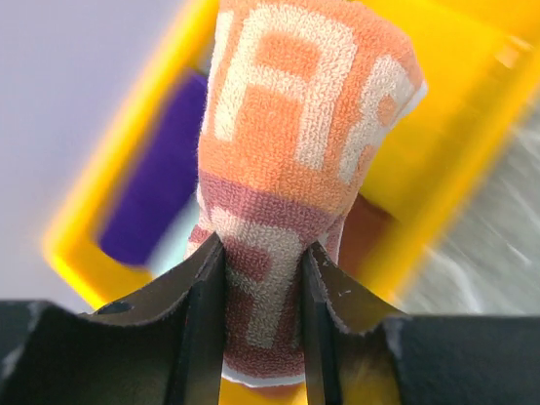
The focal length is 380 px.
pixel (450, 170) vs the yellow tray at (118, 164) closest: pixel (450, 170)
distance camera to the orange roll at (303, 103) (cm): 10.8
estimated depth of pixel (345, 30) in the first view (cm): 10.4
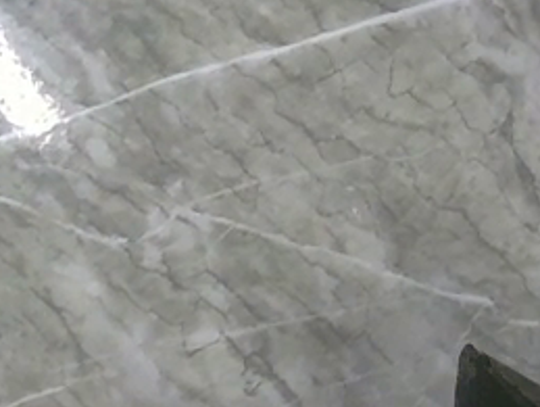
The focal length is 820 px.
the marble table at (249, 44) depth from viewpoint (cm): 22.8
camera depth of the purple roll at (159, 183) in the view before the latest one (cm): 30.3
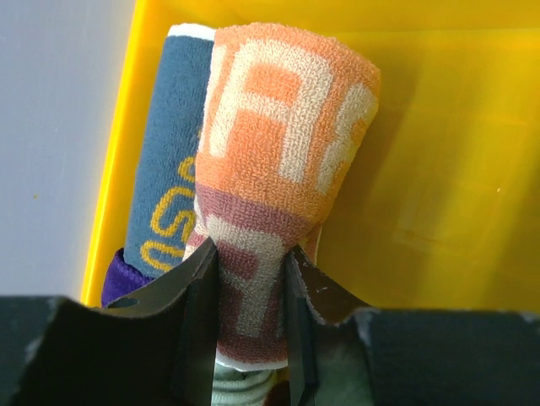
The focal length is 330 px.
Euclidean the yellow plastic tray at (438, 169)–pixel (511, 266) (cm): 4.4
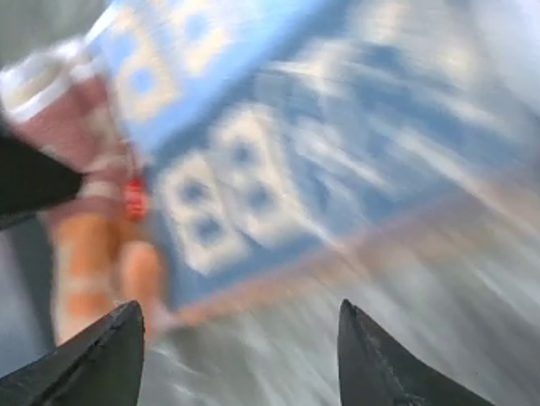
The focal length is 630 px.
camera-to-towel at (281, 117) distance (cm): 20.4
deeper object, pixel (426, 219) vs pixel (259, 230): pixel (259, 230)
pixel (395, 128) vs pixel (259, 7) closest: pixel (395, 128)
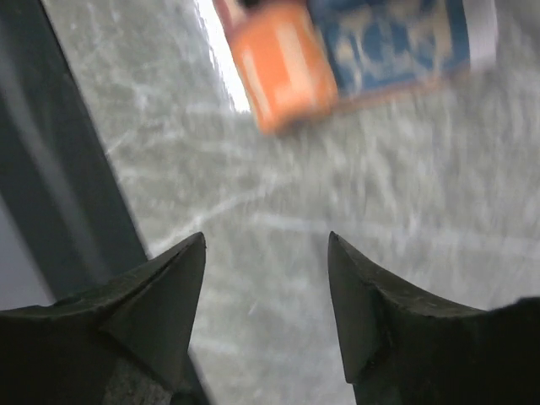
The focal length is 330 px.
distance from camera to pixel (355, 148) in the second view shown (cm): 23.0
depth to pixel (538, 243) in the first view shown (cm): 26.5
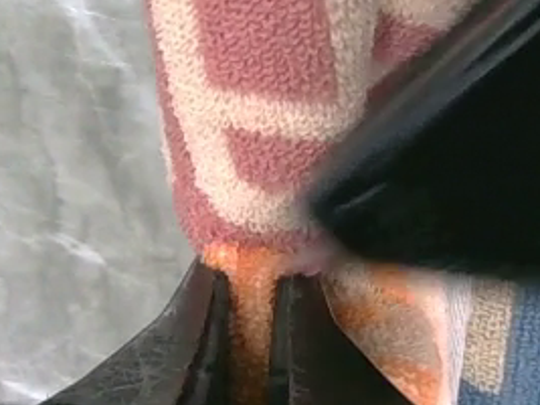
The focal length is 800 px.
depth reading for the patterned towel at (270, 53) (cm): 11.5
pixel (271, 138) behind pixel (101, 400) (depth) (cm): 3.9
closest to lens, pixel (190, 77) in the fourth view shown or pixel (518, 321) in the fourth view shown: pixel (518, 321) in the fourth view shown
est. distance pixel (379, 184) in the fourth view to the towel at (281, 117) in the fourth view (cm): 4.3
